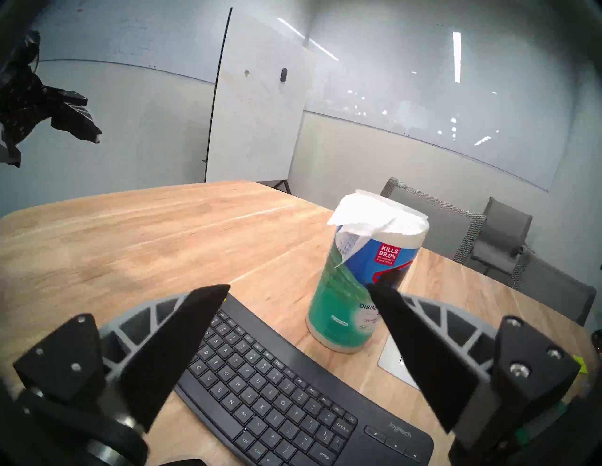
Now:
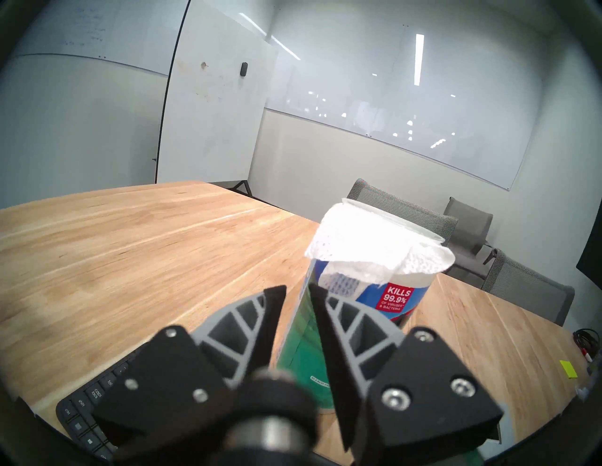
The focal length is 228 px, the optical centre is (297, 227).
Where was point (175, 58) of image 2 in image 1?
[221, 67]
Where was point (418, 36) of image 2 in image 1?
[454, 34]
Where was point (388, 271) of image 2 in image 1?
[376, 228]
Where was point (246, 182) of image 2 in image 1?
[285, 182]
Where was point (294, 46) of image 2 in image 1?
[331, 49]
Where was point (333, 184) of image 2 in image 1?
[370, 183]
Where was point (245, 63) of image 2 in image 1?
[284, 69]
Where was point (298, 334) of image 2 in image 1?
[324, 285]
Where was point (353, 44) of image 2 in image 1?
[390, 45]
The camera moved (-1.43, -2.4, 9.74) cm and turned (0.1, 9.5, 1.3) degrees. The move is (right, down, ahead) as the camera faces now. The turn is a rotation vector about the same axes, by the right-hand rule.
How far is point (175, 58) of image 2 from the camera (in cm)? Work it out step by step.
In image 1: (221, 67)
Lens distortion: too large to triangulate
Estimated depth ≈ 138.0 cm
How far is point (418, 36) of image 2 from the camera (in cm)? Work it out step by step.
In image 1: (454, 34)
Lens distortion: too large to triangulate
Estimated depth ≈ 184.6 cm
